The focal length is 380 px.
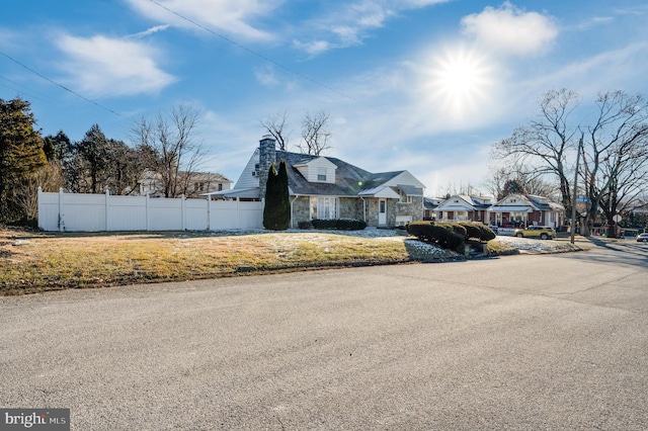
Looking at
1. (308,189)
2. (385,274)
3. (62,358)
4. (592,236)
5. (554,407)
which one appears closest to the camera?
(554,407)

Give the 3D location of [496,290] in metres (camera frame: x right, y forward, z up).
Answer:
(3.74, 8.29, -1.63)

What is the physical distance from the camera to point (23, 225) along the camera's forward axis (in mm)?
18844

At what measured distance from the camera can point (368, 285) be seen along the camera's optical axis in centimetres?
880

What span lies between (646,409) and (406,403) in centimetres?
198

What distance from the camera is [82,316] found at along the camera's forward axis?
18.7 ft

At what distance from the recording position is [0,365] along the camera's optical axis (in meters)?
3.84

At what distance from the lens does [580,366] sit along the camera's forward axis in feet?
13.3

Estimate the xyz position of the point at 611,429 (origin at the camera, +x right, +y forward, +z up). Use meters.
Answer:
(2.15, 2.86, -1.60)

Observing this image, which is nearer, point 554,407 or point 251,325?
point 554,407

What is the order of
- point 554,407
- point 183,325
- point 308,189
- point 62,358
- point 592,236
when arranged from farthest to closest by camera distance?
point 592,236 > point 308,189 > point 183,325 > point 62,358 > point 554,407

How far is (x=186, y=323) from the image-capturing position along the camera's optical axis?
17.9 feet

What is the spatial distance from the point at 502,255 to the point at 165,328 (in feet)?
54.3

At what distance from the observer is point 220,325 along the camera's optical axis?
536 cm

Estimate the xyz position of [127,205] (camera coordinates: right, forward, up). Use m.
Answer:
(-10.06, 19.56, 0.49)

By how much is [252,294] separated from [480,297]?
175 inches

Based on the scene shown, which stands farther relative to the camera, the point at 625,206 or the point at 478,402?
the point at 625,206

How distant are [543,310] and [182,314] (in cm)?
597

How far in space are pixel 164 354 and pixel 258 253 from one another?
786 centimetres

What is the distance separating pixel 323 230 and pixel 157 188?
20.7 meters

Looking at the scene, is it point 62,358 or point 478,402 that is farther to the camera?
point 62,358

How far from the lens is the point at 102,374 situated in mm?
3639

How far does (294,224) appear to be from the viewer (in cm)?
2494
